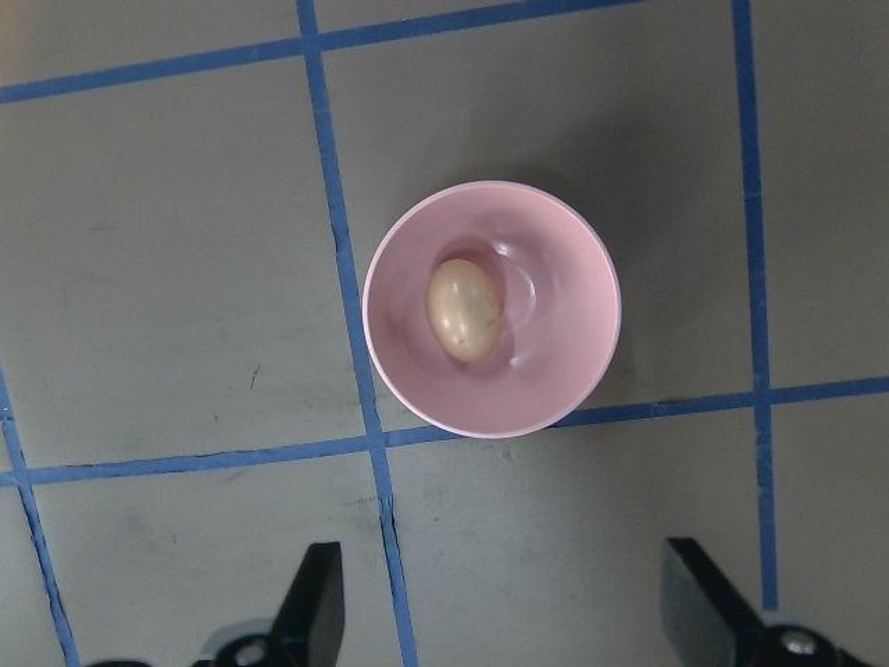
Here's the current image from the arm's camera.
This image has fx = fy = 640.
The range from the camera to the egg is 351 millimeters.
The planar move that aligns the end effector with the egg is 4 millimeters left and 53 millimeters up.
